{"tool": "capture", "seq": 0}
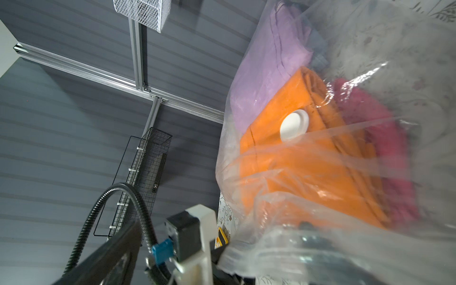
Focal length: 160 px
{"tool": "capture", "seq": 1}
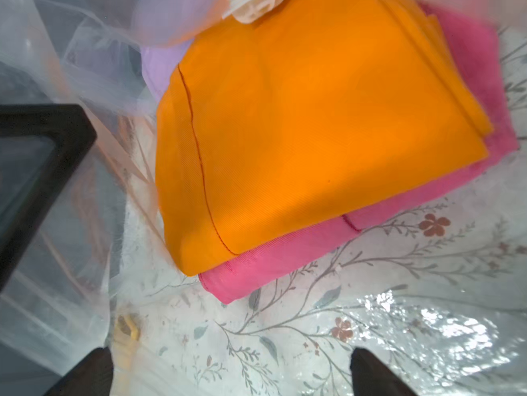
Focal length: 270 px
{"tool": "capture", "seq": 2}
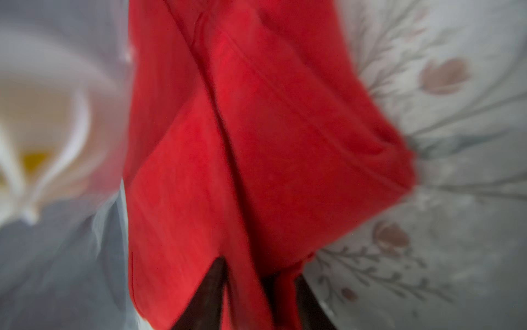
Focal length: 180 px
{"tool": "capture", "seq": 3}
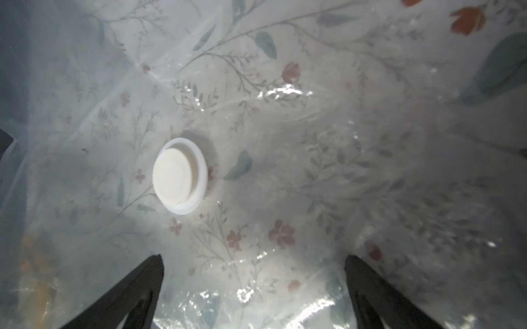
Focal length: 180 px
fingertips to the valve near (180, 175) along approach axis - 7 cm.
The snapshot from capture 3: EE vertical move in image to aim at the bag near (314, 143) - Up.
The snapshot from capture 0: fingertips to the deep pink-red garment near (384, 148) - 22 cm.
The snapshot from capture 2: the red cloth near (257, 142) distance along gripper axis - 2 cm.
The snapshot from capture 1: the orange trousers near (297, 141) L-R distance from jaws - Right 4 cm.
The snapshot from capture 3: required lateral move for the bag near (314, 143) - Right.
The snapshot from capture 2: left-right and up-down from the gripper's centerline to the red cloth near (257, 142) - Left 0 cm, up 6 cm.
